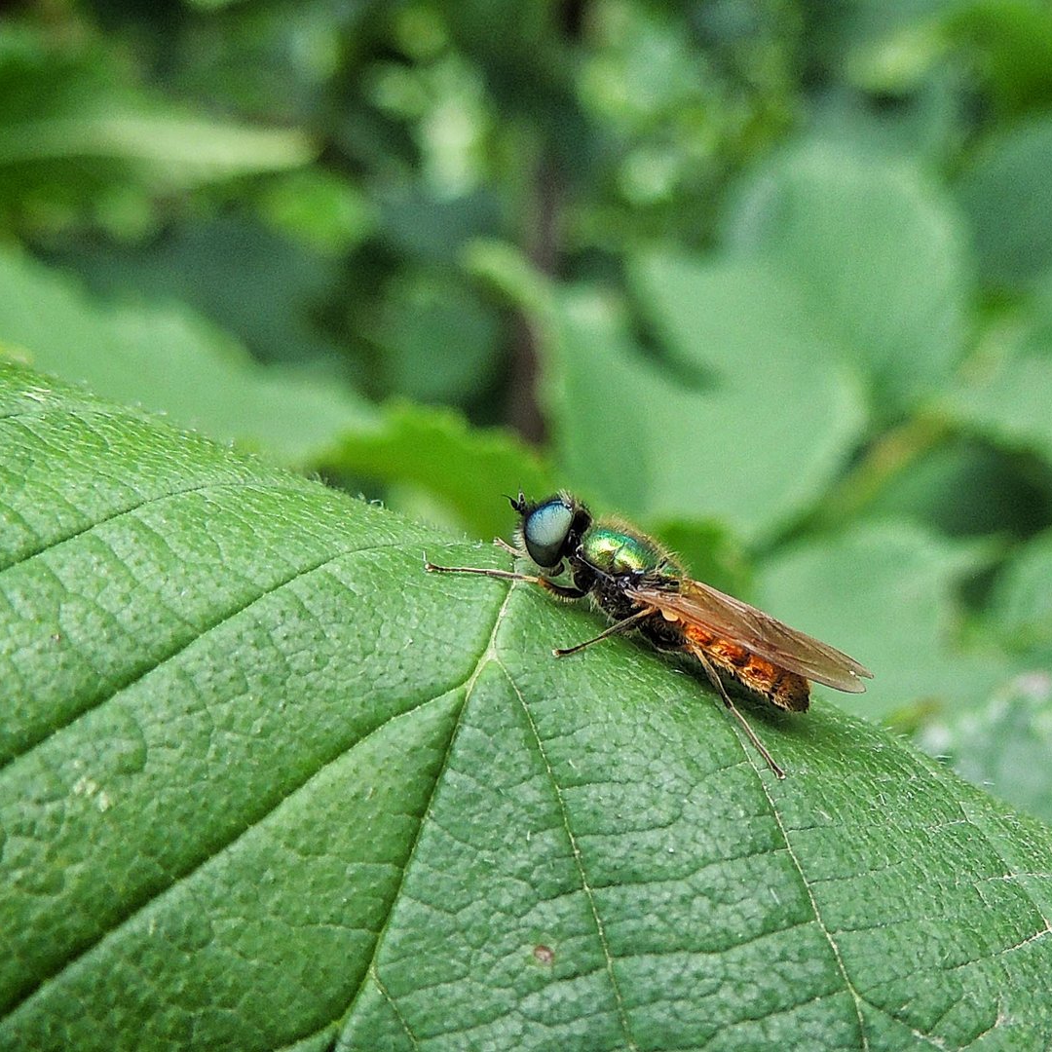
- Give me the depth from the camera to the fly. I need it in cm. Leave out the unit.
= 4.3
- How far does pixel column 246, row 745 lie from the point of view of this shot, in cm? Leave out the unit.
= 3.3
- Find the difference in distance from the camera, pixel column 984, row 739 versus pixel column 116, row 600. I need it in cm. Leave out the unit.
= 2.4
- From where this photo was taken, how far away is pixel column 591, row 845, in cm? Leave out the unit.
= 3.4
